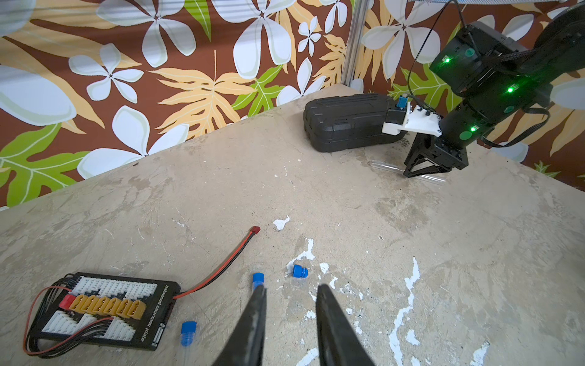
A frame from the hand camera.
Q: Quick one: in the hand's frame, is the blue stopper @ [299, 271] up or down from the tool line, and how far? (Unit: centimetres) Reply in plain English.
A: The TCP, moving up or down in the gripper's own frame to center on the blue stopper @ [299, 271], needs to go 14.9 cm down.
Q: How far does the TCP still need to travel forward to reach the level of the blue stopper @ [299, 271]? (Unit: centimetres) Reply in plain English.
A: To be level with the blue stopper @ [299, 271], the gripper must still advance 14.2 cm.
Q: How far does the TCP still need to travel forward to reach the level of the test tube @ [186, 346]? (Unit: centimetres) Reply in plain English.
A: To be level with the test tube @ [186, 346], the gripper must still advance 6.6 cm.
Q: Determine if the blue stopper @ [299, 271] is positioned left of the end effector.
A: No.
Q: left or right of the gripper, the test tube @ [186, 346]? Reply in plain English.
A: For alignment with the test tube @ [186, 346], the direction of travel is left.
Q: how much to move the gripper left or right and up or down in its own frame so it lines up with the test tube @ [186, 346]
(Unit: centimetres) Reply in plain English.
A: The alignment correction needed for the test tube @ [186, 346] in the gripper's own frame is 12.0 cm left and 17.5 cm down.
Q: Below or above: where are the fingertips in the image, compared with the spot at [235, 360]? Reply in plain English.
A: The fingertips appear above the spot at [235, 360] in the image.
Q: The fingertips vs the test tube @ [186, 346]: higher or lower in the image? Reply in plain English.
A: The fingertips are higher in the image.
